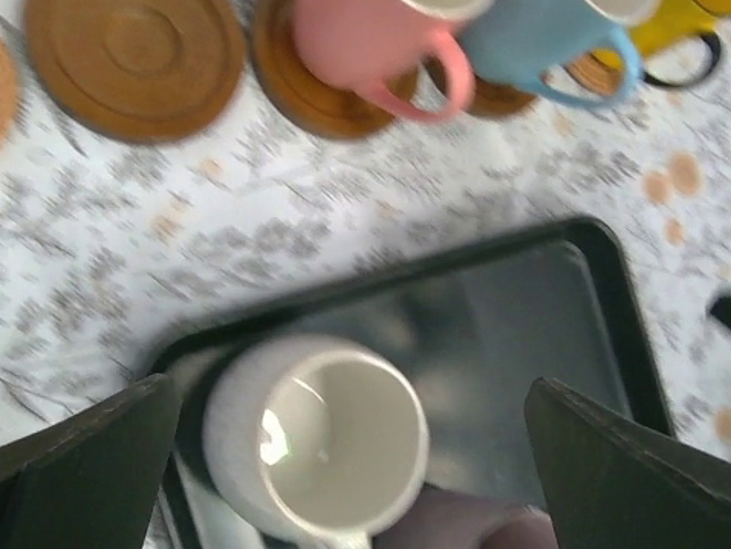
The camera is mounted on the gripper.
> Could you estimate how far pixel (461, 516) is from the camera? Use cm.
Pixel (461, 516) sits about 28.3 cm away.
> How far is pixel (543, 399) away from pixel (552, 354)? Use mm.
291 mm
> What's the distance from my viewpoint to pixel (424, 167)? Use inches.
That's 15.3 in.
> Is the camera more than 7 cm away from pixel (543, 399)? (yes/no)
yes
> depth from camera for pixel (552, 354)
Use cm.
Roughly 41.1 cm.
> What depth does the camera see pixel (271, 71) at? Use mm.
Close to 342 mm.
